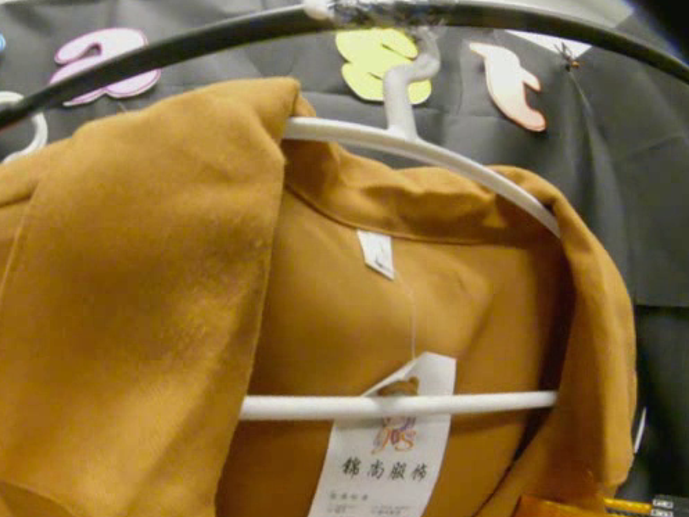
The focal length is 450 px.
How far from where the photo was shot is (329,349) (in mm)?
132

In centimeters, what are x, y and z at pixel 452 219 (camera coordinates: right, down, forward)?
(4.5, -1.9, 17.6)

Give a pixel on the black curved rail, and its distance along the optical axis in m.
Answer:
(139, 57), 0.177 m

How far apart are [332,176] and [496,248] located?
79mm

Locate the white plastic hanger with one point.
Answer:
[404, 404]

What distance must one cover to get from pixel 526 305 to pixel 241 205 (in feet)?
0.45

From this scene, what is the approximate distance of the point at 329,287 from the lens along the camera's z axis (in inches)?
5.40

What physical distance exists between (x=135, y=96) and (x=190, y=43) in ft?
1.99

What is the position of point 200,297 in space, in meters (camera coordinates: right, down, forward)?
(-0.029, 0.009, 0.087)

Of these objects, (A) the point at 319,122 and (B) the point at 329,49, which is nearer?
(A) the point at 319,122

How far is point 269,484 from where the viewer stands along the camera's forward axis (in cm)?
11.9

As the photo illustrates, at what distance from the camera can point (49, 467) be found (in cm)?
7.0

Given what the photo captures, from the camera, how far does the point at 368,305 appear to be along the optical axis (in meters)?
0.14

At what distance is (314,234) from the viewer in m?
0.14

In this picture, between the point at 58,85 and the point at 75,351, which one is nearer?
the point at 75,351

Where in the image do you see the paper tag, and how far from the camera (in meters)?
(379, 460), 0.136 meters

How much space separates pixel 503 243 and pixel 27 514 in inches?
7.81

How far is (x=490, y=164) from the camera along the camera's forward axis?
2.515 ft

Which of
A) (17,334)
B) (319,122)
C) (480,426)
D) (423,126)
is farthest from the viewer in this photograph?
(423,126)

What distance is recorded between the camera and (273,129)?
11.1 centimetres
